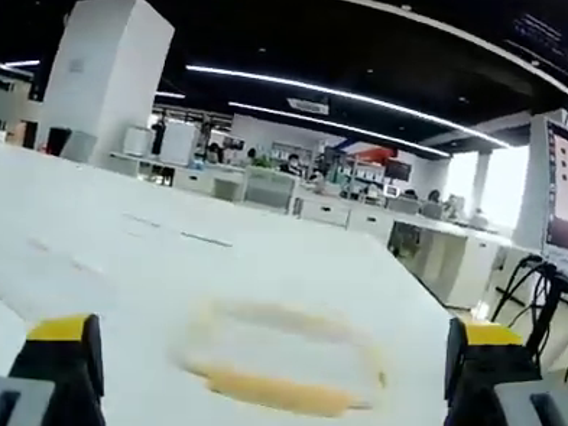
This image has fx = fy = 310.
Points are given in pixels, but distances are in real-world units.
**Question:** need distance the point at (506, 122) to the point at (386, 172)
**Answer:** 2.36 metres

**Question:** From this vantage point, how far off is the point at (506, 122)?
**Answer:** 3.91 metres

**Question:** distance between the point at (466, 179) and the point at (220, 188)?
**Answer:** 4.75 metres

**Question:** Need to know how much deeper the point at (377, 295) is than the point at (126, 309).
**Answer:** 0.25 metres

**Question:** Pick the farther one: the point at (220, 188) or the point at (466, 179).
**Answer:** The point at (466, 179)

